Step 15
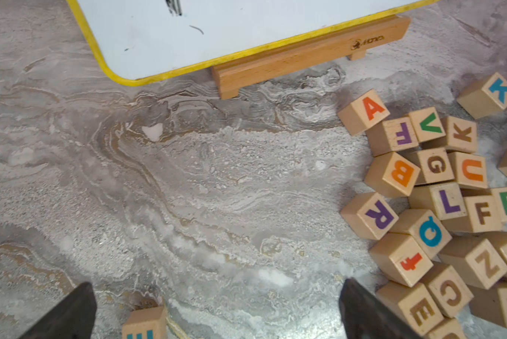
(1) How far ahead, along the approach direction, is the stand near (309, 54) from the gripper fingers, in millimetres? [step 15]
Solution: ~174 mm
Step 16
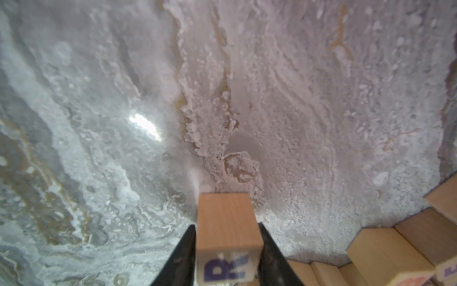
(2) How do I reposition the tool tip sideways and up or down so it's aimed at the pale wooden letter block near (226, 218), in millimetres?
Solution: 0 mm left, 18 mm up
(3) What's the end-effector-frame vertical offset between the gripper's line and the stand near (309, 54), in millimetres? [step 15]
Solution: 58 mm up
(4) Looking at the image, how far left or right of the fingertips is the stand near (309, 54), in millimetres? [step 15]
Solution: 81 mm right
